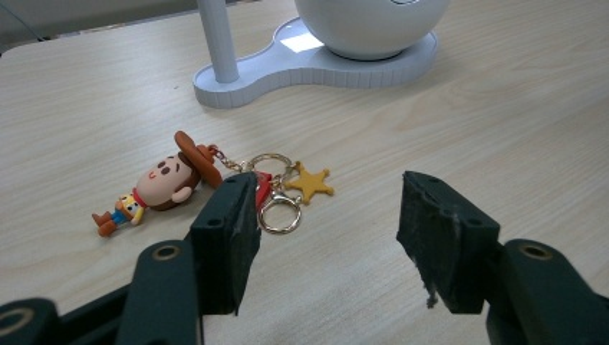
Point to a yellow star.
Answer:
(309, 184)

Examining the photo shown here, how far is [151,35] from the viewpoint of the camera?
375mm

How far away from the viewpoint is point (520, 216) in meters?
0.17

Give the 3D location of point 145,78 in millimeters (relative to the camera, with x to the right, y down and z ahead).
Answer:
(-151, -90, 295)

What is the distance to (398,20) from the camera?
232 mm

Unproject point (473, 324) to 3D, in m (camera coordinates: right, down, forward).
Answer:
(0.071, 0.064, 0.130)

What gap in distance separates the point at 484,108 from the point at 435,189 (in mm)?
200

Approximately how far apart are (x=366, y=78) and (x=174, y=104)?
163 mm

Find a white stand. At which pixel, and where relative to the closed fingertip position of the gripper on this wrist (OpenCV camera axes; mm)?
[316,61], offset (1, -106, 163)

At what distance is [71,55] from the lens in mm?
338

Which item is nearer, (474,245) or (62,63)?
(474,245)

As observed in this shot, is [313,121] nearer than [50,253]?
No

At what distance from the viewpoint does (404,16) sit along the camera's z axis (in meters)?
0.23

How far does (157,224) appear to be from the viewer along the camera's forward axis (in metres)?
0.17

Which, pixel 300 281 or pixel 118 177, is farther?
pixel 118 177

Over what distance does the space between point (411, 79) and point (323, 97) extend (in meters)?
0.08

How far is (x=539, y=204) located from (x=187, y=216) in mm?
200

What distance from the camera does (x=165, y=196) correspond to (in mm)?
170

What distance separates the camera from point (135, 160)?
211mm

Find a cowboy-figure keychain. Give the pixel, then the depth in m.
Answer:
(167,178), 0.170 m
